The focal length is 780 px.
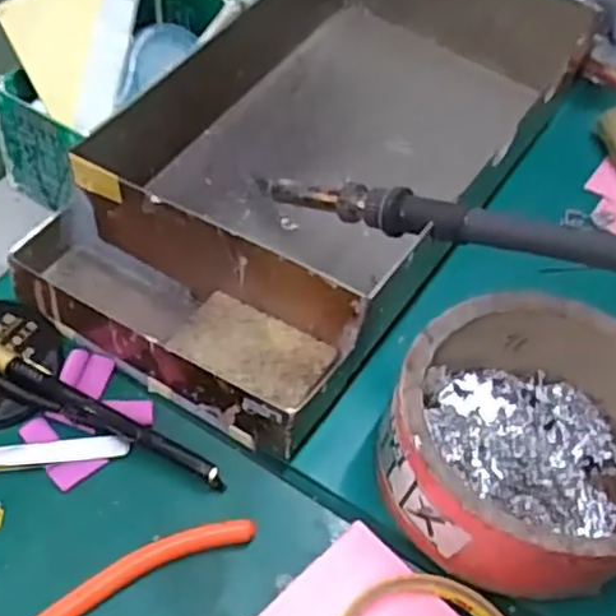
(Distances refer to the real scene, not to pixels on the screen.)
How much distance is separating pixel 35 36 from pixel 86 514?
0.819 feet

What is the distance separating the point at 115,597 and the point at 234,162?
0.257 meters

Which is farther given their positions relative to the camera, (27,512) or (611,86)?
(611,86)

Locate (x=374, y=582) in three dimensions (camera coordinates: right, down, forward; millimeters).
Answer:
(26, 111, 310)

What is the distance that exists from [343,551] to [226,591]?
52mm

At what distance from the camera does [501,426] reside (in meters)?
0.363

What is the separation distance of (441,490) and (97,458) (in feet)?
0.499

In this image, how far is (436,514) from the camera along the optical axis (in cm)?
31.0

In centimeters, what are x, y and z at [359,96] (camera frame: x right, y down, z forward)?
(2.8, -12.6, 50.2)

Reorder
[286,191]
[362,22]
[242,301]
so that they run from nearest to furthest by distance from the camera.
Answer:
[242,301] < [286,191] < [362,22]

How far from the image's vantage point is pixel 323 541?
32.9 cm

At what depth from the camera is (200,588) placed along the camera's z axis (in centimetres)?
31.1

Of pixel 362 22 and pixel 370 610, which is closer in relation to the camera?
pixel 370 610

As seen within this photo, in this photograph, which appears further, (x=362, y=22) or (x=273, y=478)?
(x=362, y=22)

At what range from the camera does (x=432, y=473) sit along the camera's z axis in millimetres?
303

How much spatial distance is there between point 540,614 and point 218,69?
32.1 centimetres

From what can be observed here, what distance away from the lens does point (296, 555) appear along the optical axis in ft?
1.068

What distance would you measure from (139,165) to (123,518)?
0.629 ft

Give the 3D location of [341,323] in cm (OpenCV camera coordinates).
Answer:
(1.3, 0.8, 34.1)

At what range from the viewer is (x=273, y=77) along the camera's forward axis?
1.663 feet

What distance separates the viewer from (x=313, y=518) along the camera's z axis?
1.099 feet

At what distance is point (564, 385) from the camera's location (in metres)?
0.386

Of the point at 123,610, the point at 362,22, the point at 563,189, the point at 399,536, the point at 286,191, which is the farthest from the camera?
the point at 362,22
